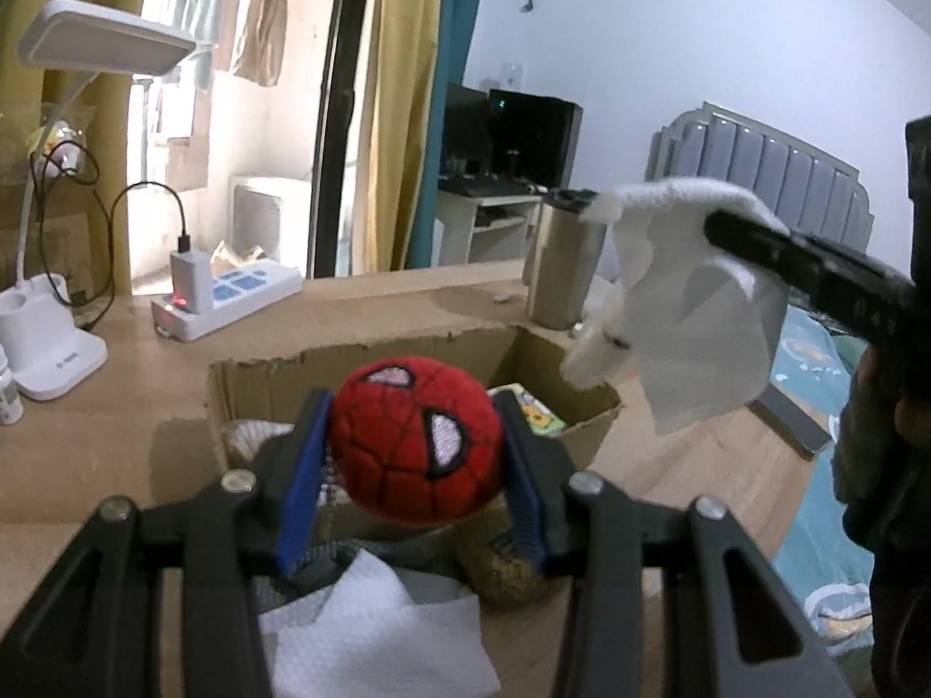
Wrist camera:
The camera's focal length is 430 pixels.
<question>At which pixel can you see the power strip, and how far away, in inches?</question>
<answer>(229,297), 17.3 in</answer>
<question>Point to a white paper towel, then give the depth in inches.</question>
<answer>(370,640), 5.4 in</answer>
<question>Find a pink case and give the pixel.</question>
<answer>no pink case visible</answer>
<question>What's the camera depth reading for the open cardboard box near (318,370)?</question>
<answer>11.4 in</answer>
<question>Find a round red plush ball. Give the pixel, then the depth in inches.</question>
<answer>(422,437), 3.7 in</answer>
